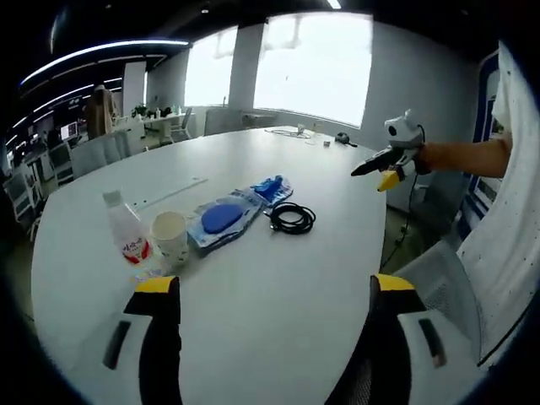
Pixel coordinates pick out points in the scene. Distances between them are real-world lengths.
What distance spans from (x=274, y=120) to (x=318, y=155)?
1.873 metres

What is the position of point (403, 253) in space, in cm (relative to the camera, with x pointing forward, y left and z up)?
(142.0, -133.4, -54.6)

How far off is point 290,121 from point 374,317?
2.701 meters

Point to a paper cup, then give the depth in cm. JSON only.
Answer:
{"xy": [170, 235], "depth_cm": 25.0}

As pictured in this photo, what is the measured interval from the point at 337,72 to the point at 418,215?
2018 mm

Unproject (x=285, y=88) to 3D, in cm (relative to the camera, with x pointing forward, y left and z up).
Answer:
(230.2, -16.4, 170.6)

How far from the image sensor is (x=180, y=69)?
10.623ft

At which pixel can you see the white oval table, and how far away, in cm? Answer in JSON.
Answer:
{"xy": [278, 287], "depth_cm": 27.5}

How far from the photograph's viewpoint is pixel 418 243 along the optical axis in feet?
5.057

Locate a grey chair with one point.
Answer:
[439,295]

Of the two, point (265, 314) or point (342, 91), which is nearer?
point (265, 314)

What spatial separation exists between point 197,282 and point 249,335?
124 millimetres

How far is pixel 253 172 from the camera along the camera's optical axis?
669 mm

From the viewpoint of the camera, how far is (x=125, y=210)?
0.169m

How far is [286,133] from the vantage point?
1.526m

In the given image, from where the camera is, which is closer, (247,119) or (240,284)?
(240,284)

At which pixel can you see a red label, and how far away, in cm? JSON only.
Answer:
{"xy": [135, 250], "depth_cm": 18.4}

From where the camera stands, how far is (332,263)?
330 mm

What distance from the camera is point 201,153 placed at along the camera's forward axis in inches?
31.98

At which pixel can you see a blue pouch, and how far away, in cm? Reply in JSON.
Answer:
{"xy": [272, 188], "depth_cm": 52.5}

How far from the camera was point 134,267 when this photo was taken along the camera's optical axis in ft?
0.642

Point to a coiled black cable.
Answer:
[293, 218]

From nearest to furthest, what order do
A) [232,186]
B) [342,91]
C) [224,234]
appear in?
1. [224,234]
2. [232,186]
3. [342,91]
